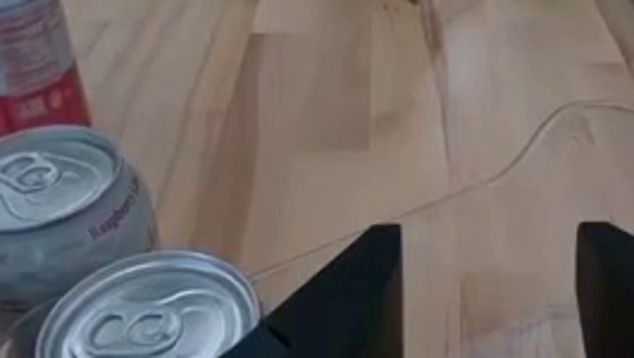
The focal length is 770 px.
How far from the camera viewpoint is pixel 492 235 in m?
0.405

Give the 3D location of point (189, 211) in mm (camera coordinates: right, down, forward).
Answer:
(-68, 17, 437)

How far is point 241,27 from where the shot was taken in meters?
0.605

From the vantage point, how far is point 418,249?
0.401 m

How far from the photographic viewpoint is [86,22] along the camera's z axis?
0.624 meters

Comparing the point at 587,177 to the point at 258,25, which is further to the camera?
the point at 258,25

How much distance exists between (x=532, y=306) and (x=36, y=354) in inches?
9.34

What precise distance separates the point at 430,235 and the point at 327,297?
33.3 centimetres

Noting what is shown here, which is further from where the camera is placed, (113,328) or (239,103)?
(239,103)

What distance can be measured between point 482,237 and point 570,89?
167 mm

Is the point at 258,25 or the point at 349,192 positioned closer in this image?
the point at 349,192

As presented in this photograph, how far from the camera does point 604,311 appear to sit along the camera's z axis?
89 mm

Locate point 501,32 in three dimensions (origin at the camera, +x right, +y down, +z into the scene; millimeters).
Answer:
(143, -114, 580)

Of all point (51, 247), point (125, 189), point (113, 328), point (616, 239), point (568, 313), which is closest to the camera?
point (616, 239)

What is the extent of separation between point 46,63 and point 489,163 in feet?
0.835

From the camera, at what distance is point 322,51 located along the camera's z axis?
0.569 metres

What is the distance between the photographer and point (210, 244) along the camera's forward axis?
0.415m

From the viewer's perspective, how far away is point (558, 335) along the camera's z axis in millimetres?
351

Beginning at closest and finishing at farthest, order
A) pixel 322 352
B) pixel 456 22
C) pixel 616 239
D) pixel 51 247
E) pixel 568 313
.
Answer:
pixel 322 352
pixel 616 239
pixel 51 247
pixel 568 313
pixel 456 22

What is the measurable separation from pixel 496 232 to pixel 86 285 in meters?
0.246

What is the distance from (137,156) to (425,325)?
0.214m

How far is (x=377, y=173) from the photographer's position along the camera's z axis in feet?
1.489

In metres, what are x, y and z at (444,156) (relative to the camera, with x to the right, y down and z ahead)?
(0.078, -0.014, 0.463)
